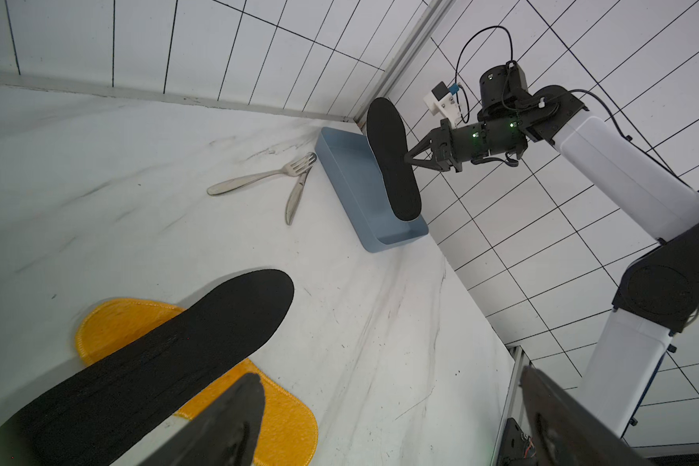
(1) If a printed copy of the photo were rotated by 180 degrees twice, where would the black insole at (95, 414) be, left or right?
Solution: left
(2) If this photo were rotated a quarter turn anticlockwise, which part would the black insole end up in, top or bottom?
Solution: bottom
